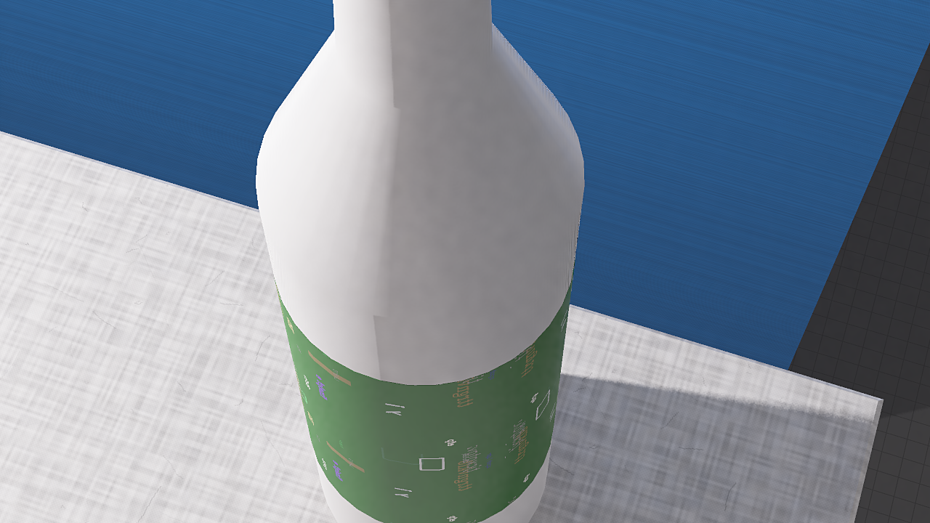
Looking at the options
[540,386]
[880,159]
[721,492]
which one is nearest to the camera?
[540,386]

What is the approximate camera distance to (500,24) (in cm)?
104.3

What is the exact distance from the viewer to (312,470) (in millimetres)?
538

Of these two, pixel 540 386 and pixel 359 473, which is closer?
pixel 540 386

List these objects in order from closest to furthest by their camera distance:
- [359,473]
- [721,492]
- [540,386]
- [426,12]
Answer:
1. [426,12]
2. [540,386]
3. [359,473]
4. [721,492]

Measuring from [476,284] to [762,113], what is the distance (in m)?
0.710

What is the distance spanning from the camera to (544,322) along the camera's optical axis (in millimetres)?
392

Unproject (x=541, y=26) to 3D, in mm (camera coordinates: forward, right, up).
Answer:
(1031, 49, 149)

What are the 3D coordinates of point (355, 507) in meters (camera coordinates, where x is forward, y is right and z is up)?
(0.490, -0.033, -0.074)

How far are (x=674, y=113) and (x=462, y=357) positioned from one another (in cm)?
71.0

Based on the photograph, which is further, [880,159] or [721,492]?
[880,159]

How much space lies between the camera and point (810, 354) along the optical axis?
1519mm

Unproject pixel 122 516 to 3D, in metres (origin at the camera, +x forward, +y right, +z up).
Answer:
(0.531, -0.112, -0.083)

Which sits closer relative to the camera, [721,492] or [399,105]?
[399,105]

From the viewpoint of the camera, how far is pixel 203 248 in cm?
57.7

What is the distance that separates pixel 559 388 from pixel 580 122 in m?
0.577

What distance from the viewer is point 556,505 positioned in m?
0.533

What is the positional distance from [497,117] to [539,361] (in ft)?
0.311

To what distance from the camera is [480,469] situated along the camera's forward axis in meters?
0.449

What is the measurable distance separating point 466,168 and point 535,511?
0.221 m

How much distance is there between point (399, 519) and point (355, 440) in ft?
0.176

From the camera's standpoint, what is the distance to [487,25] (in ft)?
1.041

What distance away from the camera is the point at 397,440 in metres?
0.423
